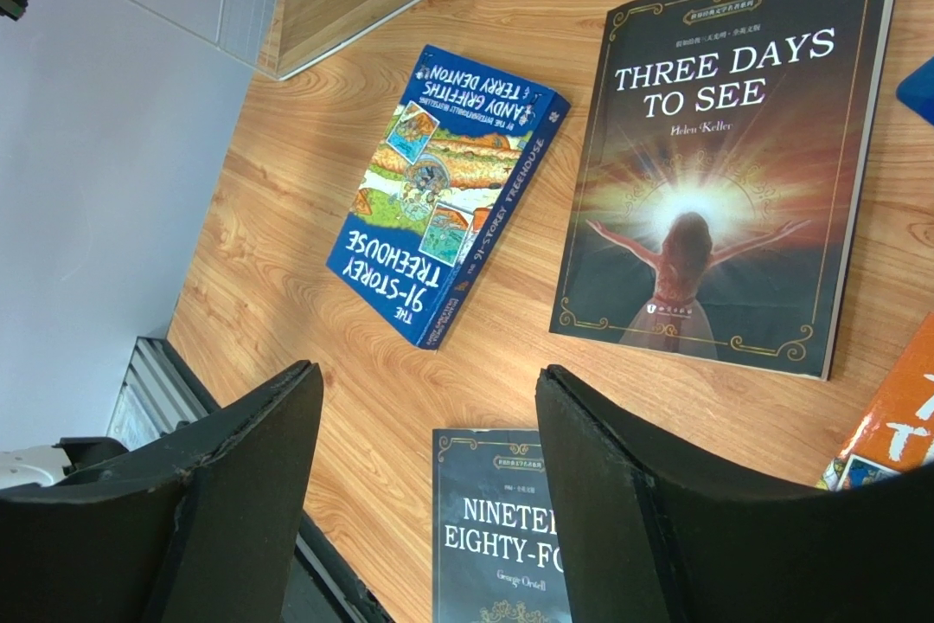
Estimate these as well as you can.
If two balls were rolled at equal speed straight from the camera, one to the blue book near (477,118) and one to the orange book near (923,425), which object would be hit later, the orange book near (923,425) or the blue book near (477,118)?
the blue book
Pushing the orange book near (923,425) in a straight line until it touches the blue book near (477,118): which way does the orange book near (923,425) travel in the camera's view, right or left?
left
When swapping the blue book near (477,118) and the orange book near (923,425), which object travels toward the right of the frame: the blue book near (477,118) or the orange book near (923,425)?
the blue book
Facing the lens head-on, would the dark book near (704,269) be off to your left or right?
left
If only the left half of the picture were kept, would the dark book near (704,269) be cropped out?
yes
